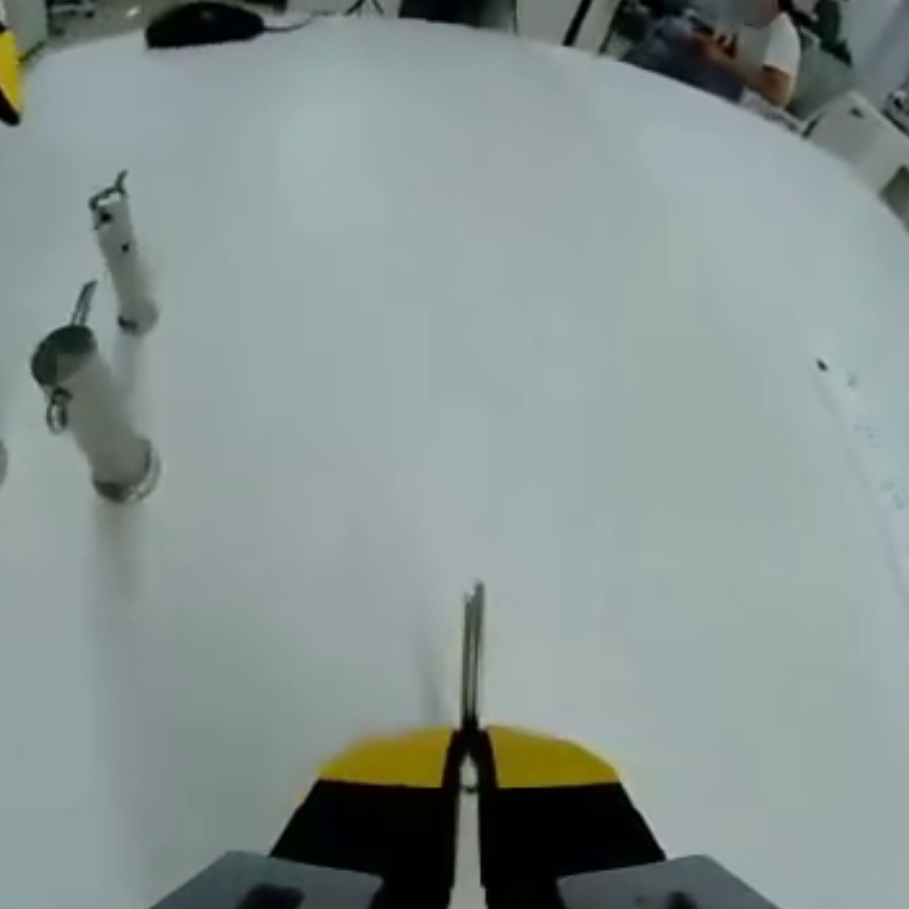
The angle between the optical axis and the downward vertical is 32 degrees.
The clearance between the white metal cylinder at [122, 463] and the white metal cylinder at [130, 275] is 53 millimeters.
